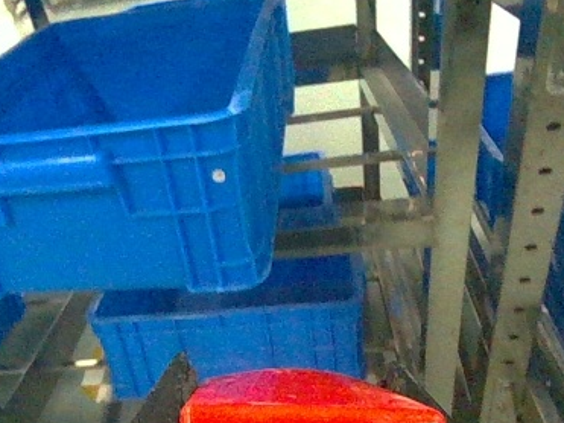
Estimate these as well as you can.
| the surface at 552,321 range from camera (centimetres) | 93.6 |
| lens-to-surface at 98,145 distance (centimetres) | 45.9 |
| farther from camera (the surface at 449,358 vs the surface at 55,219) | surface at 449,358 |
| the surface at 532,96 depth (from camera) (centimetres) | 58.2 |
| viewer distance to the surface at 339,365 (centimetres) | 94.5 |
